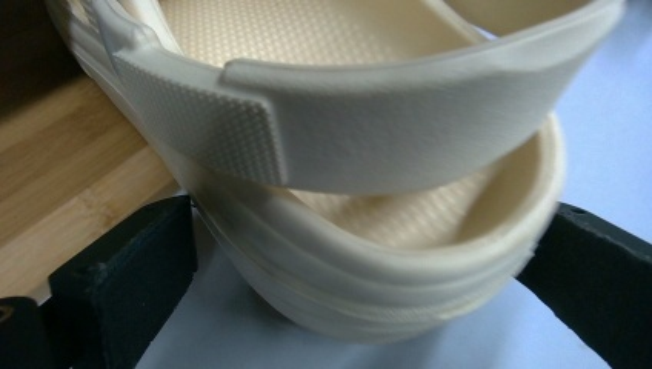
> From the camera, how far is point (566, 109)? Answer in millimeters. Use a full sentence.
From the lens, point (566, 109) is about 172 mm away.
> Say which is nearer to the lens: point (200, 236) or point (603, 309). Use a full sentence.
Comparing point (200, 236) and point (603, 309), the smaller distance from the camera belongs to point (603, 309).
> Please determine how far apart point (535, 331) and point (352, 349) are. Answer in millimeters. Use a full sentence.
Measured point to point, point (535, 331) and point (352, 349) are 67 mm apart.
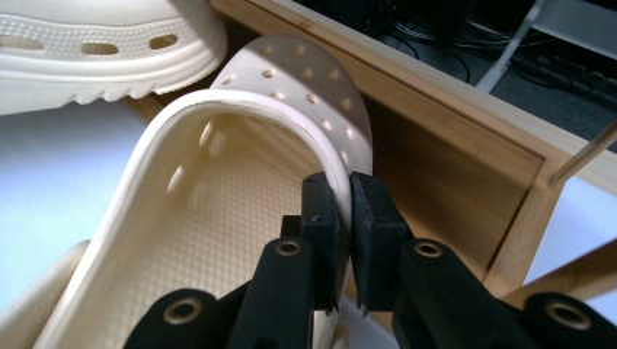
> From the camera, how far is point (437, 115)? Answer in millimeters. Use a full sentence.
From the lens, point (437, 115) is about 293 mm away.
> Say which is nearer to the lens: point (29, 167) or point (431, 268). Use a full sentence.
Comparing point (29, 167) and point (431, 268), the smaller distance from the camera belongs to point (431, 268).
> Please determine how far apart point (397, 29) and point (384, 240) are. Answer in millimeters. Use a full sentence.
Measured point to point, point (397, 29) and point (384, 240) are 2011 mm apart.
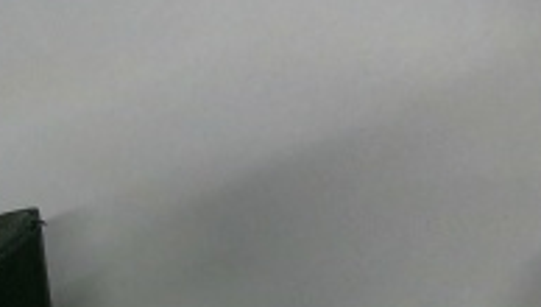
> From the camera, how far is point (65, 191)? Answer in millimeters. Use a full sentence.
From the lens, point (65, 191) is about 115 mm away.
> Please determine how far apart point (327, 154) and point (85, 93) are. Answer in millimeters. Use a full sentence.
Measured point to point, point (327, 154) and point (85, 93) are 51 mm apart.
